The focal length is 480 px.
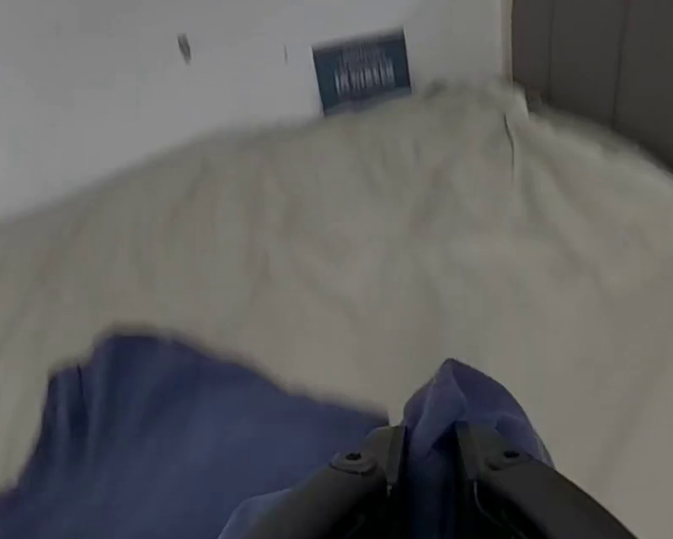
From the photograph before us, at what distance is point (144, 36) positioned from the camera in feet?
2.40

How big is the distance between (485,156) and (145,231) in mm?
467

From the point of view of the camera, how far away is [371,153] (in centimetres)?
66.5

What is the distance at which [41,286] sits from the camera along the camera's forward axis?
584mm

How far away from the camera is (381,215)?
0.54m

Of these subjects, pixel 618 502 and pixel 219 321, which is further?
pixel 219 321

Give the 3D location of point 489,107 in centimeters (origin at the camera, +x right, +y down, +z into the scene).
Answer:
(23.2, -25.0, 68.3)

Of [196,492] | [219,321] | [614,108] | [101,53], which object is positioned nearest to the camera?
[196,492]

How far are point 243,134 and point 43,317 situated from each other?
46.0cm

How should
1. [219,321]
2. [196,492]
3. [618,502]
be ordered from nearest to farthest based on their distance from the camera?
1. [618,502]
2. [196,492]
3. [219,321]

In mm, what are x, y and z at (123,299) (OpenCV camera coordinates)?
(-248, 38, 528)

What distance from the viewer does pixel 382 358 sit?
391mm

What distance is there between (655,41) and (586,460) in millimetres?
442

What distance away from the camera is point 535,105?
659 mm

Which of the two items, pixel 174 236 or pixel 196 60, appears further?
pixel 196 60

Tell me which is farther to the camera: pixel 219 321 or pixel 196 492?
pixel 219 321

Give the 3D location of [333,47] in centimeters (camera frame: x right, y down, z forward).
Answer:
(-1.8, -39.6, 80.6)

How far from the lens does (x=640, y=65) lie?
438 millimetres

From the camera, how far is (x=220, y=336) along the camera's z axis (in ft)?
1.49

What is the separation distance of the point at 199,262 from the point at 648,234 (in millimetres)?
490

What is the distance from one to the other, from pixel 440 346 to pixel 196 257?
0.31m

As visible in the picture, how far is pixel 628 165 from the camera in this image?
460 mm

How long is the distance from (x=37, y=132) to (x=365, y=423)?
0.82 m
